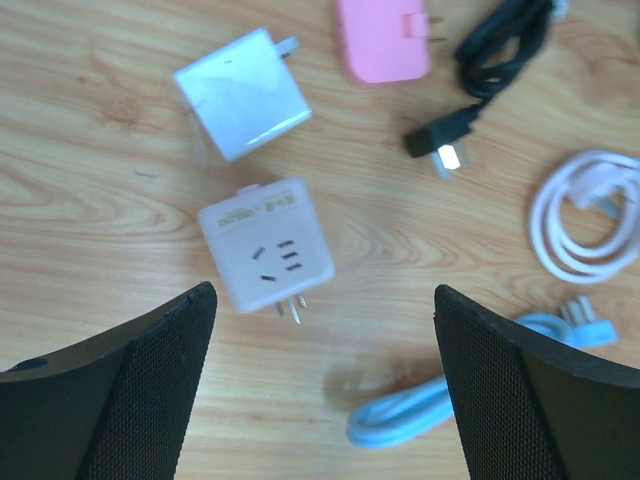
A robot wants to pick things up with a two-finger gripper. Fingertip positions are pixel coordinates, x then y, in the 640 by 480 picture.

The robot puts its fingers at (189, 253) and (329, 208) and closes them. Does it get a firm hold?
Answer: Yes

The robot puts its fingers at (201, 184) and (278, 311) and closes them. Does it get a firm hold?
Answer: Yes

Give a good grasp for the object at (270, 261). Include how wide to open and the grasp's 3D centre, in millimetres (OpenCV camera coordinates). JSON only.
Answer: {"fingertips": [[198, 266], [327, 215]], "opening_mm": 78, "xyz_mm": [-35, -1, 223]}

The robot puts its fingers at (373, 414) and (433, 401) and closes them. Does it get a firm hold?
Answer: No

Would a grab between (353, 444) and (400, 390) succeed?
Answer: No

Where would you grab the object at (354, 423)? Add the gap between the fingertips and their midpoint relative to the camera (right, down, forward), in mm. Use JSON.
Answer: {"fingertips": [[385, 365], [395, 456]], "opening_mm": 71, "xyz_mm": [46, 121, 278]}

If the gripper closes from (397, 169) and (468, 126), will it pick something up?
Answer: Yes

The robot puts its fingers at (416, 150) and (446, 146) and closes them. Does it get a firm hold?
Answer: No

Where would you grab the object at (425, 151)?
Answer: [[425, 103], [443, 195]]

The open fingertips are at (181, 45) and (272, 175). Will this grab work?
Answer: No

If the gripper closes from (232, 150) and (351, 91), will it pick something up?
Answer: No

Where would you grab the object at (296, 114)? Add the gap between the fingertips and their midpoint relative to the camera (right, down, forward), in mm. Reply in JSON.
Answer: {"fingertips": [[185, 136], [299, 73]], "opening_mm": 78, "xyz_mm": [-49, -83, 232]}

